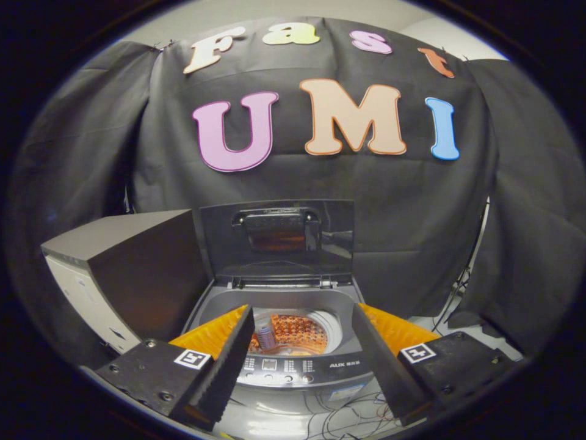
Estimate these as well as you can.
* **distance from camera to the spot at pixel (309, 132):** 22 in
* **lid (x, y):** (277, 238)
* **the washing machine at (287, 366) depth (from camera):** 9 in
